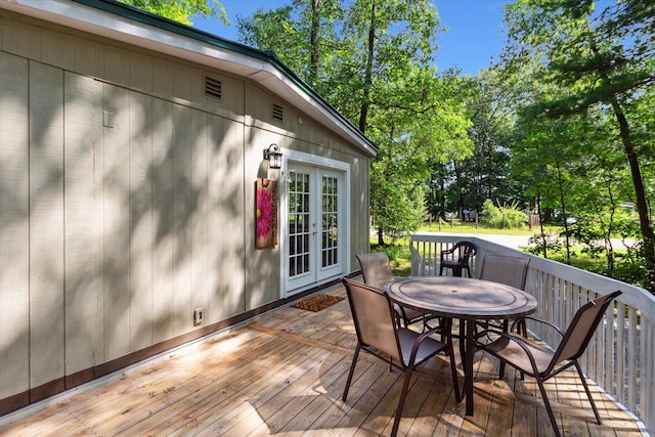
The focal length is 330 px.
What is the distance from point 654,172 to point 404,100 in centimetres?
594

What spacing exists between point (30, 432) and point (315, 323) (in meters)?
2.63

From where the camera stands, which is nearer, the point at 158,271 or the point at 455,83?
the point at 158,271

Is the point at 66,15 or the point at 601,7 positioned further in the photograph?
the point at 601,7

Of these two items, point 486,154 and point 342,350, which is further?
point 486,154

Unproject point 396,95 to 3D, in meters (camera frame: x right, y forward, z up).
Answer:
(2.09, 9.88, 3.72)

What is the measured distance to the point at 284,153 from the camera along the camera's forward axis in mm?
4617

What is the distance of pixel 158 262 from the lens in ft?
9.86

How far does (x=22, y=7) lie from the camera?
2.06 meters

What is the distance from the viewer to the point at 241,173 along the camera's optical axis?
393 cm

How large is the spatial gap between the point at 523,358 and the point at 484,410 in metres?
0.46

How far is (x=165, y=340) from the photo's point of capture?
121 inches

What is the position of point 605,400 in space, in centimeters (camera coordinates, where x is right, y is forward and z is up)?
(202, 238, -133)

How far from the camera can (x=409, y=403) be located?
235 cm

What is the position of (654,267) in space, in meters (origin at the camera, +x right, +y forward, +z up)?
(5.46, 5.45, -0.82)

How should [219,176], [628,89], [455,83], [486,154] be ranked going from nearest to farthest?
1. [219,176]
2. [628,89]
3. [455,83]
4. [486,154]

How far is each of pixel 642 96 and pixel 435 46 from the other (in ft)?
20.7

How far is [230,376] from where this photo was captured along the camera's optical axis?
2.75m

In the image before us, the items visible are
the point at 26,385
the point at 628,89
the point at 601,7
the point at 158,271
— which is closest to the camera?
the point at 26,385

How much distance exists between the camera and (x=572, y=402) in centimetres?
237

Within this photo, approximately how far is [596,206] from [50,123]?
868 centimetres

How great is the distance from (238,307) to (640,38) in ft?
23.9

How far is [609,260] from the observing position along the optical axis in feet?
20.2
